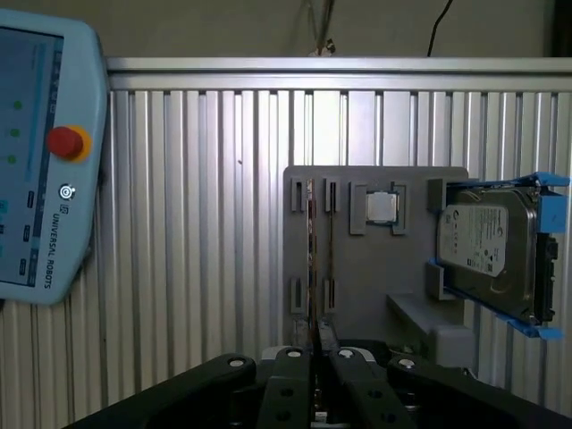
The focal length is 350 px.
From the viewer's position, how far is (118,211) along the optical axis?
15.69 inches

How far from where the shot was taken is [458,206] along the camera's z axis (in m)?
0.34

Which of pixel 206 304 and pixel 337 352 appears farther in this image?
pixel 206 304

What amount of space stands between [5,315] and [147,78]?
0.32m

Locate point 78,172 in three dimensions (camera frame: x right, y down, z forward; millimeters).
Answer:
(-212, -46, 357)

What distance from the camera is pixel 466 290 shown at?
0.34m

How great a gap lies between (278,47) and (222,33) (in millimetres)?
180

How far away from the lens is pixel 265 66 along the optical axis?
389mm

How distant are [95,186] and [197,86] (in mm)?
153

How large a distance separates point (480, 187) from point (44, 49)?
0.45 metres

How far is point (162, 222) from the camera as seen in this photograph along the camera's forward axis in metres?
0.40

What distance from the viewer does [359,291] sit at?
396 mm

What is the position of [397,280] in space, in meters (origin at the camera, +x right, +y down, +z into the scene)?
(0.124, 0.070, 0.396)

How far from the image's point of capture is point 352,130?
393mm

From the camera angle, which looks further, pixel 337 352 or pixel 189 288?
pixel 189 288

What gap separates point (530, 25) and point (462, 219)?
3.557 ft

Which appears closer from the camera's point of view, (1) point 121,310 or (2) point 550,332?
(2) point 550,332

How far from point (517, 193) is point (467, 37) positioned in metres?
1.02

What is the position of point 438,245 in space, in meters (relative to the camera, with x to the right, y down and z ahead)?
(0.165, 0.030, 0.383)

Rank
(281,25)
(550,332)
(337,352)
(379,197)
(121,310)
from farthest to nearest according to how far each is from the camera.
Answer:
(281,25) > (121,310) > (379,197) > (550,332) > (337,352)

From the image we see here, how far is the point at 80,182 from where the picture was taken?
0.36 metres

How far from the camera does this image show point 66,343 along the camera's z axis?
0.41 meters

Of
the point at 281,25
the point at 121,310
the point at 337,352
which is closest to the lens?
the point at 337,352
